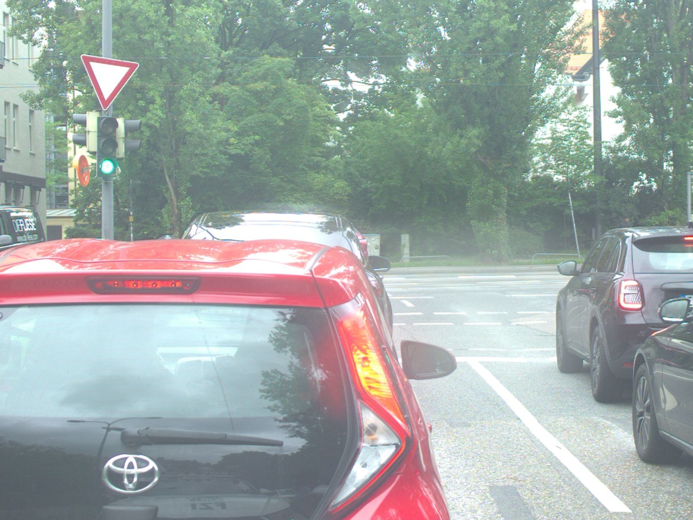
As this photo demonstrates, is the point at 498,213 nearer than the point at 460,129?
Yes

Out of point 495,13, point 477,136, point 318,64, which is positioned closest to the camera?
point 495,13

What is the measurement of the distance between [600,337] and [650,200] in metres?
47.2

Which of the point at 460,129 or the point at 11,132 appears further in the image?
the point at 11,132

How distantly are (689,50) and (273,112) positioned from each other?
16.4 meters

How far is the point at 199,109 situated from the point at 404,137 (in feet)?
34.7

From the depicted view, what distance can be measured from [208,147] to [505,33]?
36.8 ft

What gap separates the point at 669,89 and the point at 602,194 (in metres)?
4.97

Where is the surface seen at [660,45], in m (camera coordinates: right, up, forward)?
(12.54, 8.48, 59.58)

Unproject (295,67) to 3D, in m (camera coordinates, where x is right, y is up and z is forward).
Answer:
(-2.25, 8.35, 65.21)

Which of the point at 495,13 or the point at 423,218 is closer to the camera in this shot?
the point at 495,13

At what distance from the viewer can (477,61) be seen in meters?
49.6

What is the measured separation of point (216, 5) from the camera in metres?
49.6

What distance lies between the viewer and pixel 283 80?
2375 inches

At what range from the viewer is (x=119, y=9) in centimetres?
4949

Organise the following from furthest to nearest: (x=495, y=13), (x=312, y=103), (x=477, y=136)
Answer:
(x=312, y=103) → (x=477, y=136) → (x=495, y=13)

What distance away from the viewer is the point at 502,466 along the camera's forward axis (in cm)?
958

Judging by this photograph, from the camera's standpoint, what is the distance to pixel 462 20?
161 feet

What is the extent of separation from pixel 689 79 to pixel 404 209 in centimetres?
1218

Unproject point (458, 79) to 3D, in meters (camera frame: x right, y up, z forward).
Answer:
(3.77, 5.99, 50.03)

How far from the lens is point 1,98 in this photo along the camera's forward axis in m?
65.4

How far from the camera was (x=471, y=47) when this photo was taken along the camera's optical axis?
48981 mm

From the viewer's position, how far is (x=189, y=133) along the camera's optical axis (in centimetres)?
5222
